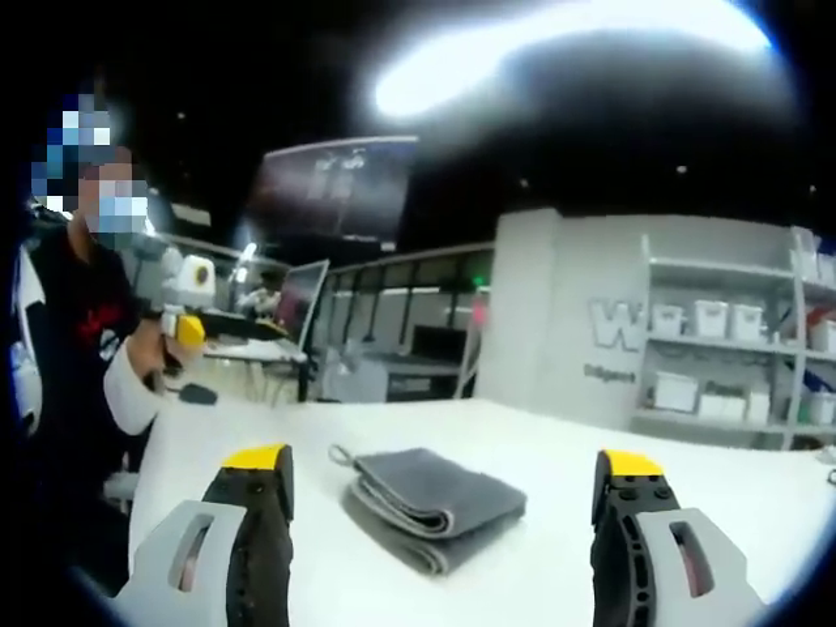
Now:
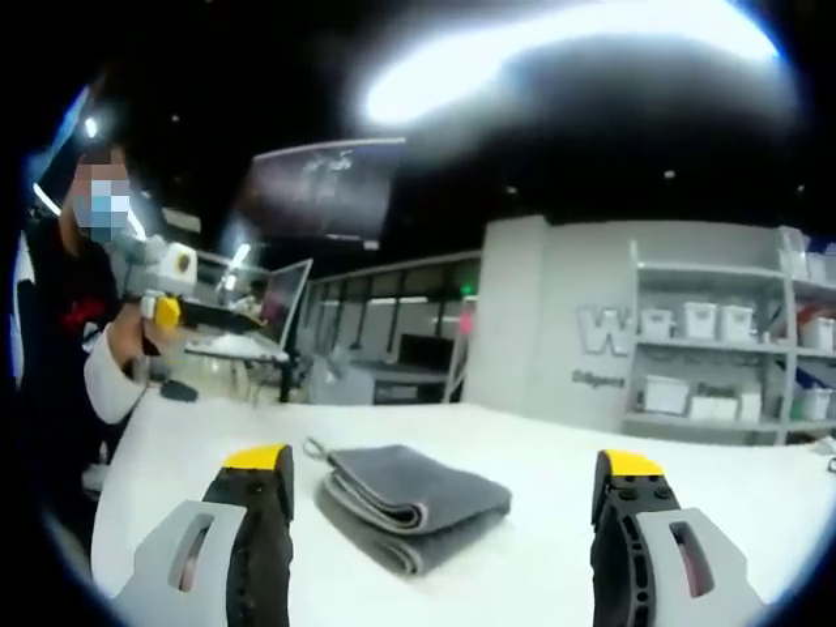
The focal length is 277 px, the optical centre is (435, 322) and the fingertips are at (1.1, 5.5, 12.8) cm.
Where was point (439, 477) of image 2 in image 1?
[459, 480]
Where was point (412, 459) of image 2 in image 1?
[433, 462]
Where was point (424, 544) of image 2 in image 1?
[449, 546]
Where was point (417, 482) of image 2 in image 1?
[439, 486]
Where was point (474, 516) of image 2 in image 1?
[494, 519]
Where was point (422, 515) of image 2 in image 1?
[449, 521]
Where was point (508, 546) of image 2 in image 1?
[523, 546]
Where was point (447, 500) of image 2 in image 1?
[468, 505]
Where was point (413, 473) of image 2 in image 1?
[435, 477]
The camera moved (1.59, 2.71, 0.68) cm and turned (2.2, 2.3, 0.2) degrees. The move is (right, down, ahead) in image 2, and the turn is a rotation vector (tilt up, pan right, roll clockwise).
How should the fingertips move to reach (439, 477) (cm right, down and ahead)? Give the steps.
In image 1: (459, 480)
Lens distortion: too large to triangulate
Estimated depth ≈ 29.1 cm
Right of the camera ≈ 0.5 cm
Down from the camera ≈ 18.3 cm
From the fingertips = (right, down, depth) - fingertips = (0.5, 18.3, 29.1) - (1.1, 5.5, 12.8) = (-0.6, 12.8, 16.3) cm
Would the fingertips close on that exact spot? no
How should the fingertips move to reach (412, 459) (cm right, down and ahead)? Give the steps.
In image 1: (433, 462)
Lens distortion: too large to triangulate
Estimated depth ≈ 34.5 cm
Right of the camera ≈ -3.2 cm
Down from the camera ≈ 18.7 cm
From the fingertips = (right, down, depth) - fingertips = (-3.2, 18.7, 34.5) - (1.1, 5.5, 12.8) = (-4.3, 13.2, 21.7) cm
Would the fingertips close on that exact spot? no
